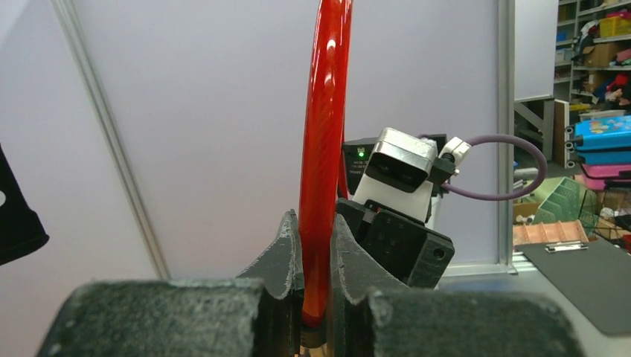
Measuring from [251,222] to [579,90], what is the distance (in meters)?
6.42

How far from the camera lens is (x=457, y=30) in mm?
699

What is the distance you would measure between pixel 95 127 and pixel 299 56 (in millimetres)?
582

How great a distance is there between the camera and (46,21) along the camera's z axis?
0.76 meters

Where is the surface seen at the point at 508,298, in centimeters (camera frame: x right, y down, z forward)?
(2.0, 1.3, 3.5)

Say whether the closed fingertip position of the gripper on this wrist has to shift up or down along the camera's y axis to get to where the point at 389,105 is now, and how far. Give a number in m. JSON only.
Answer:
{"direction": "up", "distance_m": 0.201}

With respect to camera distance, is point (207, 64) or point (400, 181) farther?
point (207, 64)

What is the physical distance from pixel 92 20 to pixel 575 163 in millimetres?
3229

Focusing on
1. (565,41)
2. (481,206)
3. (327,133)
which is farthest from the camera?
(565,41)

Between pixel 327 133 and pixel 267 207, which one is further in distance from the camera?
pixel 267 207

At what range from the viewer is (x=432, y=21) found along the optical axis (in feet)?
2.30

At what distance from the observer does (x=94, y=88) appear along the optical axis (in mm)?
843

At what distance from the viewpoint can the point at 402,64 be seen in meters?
0.74

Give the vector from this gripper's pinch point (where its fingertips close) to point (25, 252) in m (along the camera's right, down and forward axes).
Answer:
(-0.348, 0.066, 0.227)

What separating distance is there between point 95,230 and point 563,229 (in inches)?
80.65

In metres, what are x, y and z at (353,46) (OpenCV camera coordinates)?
(0.075, -0.312, 0.741)

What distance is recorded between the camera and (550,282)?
2.488 feet

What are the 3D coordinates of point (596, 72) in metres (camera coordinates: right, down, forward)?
(4.116, -1.635, 4.762)

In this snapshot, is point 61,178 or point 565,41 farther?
point 565,41

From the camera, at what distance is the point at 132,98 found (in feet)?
2.82

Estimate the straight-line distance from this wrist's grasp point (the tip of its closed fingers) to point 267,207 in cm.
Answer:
77.8

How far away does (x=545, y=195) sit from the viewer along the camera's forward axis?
2.08 metres

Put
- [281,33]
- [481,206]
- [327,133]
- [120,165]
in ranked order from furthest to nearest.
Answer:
[120,165]
[481,206]
[281,33]
[327,133]

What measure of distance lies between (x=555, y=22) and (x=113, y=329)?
435.3 centimetres

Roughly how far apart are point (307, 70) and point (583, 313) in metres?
0.80

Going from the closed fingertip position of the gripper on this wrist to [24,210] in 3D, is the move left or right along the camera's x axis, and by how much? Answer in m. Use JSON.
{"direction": "left", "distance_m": 0.355}

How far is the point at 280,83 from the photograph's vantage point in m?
0.79
